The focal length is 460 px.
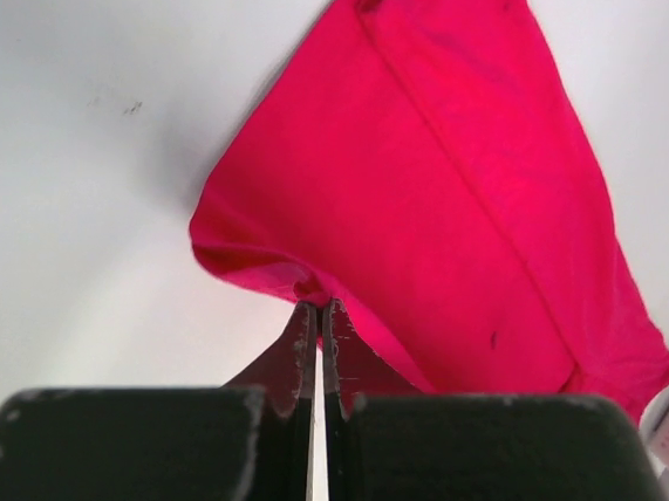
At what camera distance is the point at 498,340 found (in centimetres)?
37.7

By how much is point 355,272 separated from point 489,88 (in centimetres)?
14.2

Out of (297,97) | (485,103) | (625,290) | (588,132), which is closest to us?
(297,97)

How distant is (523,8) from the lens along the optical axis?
0.896ft

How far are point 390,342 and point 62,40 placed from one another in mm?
248

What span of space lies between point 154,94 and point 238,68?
0.131 feet

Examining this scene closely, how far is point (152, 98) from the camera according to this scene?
0.194 metres

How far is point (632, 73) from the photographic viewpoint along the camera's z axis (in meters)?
0.358

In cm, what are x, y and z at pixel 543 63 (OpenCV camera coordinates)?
(13.6, -12.2, 29.8)

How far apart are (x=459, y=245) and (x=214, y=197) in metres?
0.178

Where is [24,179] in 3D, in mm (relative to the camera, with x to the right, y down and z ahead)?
(-125, -29, 179)

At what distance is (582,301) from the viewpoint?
16.87 inches

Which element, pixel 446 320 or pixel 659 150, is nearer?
pixel 446 320

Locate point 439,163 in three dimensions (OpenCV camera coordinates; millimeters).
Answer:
(66, -56, 288)

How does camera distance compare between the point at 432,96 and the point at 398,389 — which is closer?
the point at 398,389

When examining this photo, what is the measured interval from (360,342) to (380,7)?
0.184 metres

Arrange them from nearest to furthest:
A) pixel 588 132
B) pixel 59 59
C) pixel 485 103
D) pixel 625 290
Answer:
pixel 59 59 < pixel 485 103 < pixel 588 132 < pixel 625 290

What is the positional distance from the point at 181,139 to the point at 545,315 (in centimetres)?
34.1

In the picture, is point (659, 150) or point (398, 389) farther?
point (659, 150)

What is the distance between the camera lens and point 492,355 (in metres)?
0.380

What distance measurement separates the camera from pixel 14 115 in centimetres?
17.0

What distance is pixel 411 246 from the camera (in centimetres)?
29.5

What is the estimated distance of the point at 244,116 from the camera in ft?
0.711
